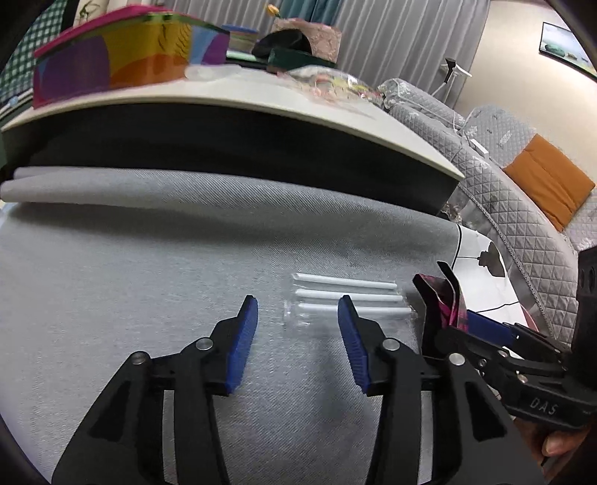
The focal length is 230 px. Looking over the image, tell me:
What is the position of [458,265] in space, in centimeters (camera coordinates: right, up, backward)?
(17.6, -2.4, -20.8)

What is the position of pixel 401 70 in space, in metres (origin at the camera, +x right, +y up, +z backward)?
(0.903, 1.523, -1.442)

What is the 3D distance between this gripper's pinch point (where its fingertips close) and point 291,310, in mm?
18

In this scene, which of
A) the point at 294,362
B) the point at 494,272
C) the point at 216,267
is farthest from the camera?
the point at 494,272

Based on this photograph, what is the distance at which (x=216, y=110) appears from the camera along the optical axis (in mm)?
130

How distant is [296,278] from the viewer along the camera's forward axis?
0.163m

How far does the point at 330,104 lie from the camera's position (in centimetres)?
19.6

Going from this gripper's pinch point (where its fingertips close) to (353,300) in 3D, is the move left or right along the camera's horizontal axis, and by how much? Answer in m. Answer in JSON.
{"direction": "right", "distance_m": 0.040}

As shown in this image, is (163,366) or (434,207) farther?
(434,207)

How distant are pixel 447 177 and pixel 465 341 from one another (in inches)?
5.61

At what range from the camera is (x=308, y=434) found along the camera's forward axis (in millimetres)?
93

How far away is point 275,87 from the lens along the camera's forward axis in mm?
198

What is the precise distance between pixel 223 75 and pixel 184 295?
242mm

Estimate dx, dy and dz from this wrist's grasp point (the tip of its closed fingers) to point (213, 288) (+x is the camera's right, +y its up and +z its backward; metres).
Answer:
(-0.055, 0.005, -0.011)

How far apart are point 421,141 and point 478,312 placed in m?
0.204

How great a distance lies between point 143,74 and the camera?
12.6 centimetres

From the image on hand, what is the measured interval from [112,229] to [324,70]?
0.235m

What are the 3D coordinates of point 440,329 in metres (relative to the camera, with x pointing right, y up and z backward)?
(0.092, -0.056, -0.121)

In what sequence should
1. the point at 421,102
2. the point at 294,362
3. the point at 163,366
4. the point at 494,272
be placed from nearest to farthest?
the point at 163,366 < the point at 294,362 < the point at 494,272 < the point at 421,102

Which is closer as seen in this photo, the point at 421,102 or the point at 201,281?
the point at 201,281

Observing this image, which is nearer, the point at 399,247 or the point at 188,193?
the point at 188,193

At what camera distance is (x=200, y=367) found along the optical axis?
0.064 meters

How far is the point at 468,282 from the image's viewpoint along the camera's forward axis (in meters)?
0.204

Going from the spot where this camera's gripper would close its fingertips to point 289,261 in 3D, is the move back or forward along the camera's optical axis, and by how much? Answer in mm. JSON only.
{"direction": "forward", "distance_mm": 41}

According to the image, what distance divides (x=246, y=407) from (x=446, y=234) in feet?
0.715

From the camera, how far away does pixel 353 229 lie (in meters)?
0.172

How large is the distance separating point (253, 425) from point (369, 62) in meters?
2.177
